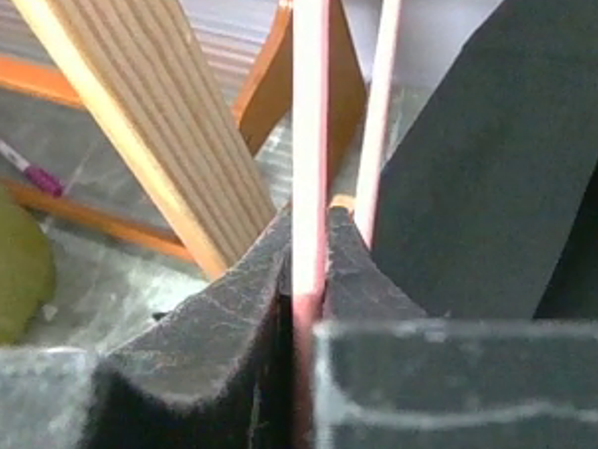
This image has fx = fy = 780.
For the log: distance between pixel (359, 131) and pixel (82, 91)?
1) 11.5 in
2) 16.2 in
2
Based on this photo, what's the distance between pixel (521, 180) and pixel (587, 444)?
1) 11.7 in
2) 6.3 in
1
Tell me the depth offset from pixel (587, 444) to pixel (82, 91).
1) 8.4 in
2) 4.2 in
1
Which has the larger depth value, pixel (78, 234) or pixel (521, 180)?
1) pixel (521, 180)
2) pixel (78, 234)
2
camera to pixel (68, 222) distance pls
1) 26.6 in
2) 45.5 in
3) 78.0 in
1
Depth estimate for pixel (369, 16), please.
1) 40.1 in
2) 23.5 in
2
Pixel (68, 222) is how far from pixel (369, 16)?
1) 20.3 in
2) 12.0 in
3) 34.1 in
2
